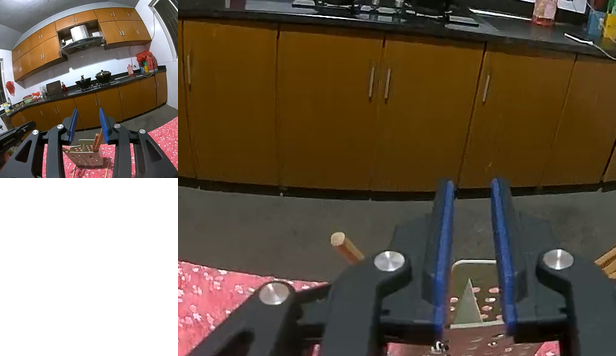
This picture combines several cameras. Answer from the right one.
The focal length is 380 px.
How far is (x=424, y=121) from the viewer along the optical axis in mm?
1460

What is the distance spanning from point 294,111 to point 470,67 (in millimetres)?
690

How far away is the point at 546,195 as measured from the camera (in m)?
1.798

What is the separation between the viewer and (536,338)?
67mm

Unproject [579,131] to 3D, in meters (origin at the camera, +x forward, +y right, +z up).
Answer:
(1.593, 0.844, 0.195)

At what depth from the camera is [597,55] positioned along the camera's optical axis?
1385 mm

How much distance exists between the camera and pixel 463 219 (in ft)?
5.261

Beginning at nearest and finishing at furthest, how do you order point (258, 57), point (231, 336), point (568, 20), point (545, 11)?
point (231, 336) < point (258, 57) < point (545, 11) < point (568, 20)

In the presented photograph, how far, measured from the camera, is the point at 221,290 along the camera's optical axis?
1.341ft

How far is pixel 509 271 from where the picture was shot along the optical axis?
2.96 inches

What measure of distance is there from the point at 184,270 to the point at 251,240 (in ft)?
3.180

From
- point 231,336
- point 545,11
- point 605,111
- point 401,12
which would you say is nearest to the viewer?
point 231,336

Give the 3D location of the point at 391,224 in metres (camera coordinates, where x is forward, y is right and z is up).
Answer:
(1.532, -0.027, -0.191)

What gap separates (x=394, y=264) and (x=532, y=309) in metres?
0.030

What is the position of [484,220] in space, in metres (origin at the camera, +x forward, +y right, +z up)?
(1.612, 0.372, -0.192)

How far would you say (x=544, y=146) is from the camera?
1606 mm

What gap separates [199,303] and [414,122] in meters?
1.173

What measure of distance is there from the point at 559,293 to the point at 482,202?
1.695 m

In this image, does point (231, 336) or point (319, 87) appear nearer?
point (231, 336)

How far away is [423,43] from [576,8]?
116.5cm

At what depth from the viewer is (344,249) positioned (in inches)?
6.77

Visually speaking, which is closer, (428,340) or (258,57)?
(428,340)

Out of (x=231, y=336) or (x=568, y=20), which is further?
(x=568, y=20)
